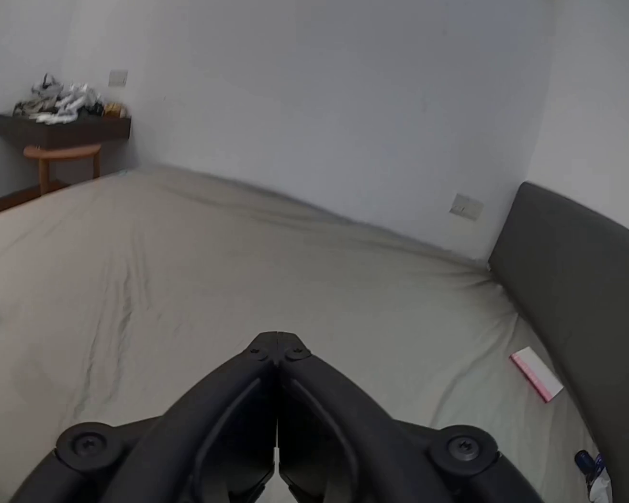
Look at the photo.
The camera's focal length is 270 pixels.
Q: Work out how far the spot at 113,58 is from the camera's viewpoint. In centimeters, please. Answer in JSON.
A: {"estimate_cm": 109.9}
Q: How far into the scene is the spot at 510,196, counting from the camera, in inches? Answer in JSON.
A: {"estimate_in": 48.0}
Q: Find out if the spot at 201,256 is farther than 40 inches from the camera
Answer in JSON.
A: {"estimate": false}
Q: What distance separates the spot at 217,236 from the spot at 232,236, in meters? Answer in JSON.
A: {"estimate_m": 0.056}
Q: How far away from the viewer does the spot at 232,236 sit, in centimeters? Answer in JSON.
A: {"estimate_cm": 89.5}
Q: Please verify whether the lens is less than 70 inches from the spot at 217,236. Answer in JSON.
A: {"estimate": true}
